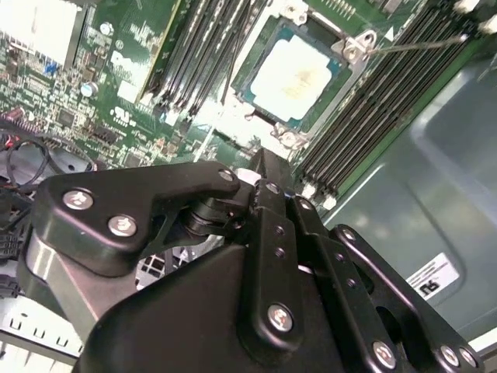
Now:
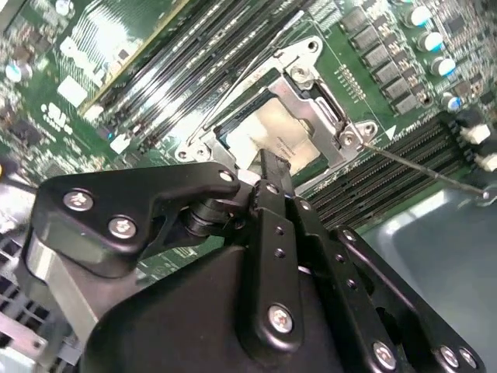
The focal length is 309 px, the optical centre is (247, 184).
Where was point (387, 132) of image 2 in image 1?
[386, 35]
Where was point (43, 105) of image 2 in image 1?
[111, 110]
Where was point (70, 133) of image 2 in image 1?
[134, 125]
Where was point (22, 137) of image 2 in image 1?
[104, 138]
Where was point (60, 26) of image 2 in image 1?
[107, 44]
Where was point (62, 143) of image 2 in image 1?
[131, 135]
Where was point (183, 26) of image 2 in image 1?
[191, 8]
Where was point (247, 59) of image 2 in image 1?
[247, 16]
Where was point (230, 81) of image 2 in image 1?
[239, 39]
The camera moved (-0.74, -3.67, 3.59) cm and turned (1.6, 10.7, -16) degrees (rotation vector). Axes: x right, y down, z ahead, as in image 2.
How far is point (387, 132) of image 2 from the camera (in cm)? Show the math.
Match in image 1: (386, 35)
Lens distortion: small
Without the rotation = (386, 35) rotated by (-1.6, -10.7, 16) degrees = (352, 88)
Shift in y = 88 - 132 = -44 px
Pixels from centre = 88 - 184 = -96 px
Depth = (focal length × move down - pixels from centre × move ahead) / shift = (309 × (-3.67) - (-96) × 3.59) / (-44) = (-1134.03 - (-344.64)) / (-44) = -789.39 / (-44) = 17.9 cm
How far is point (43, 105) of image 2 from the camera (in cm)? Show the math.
Match in image 1: (111, 110)
Lens distortion: small
Without the rotation = (111, 110) rotated by (-1.6, -10.7, 16) degrees = (66, 66)
Shift in y = 66 - 105 = -39 px
Pixels from centre = 66 - 184 = -118 px
Depth = (focal length × move down - pixels from centre × move ahead) / shift = (309 × (-3.67) - (-118) × 3.59) / (-39) = (-1134.03 - (-423.62)) / (-39) = -710.41 / (-39) = 18.2 cm
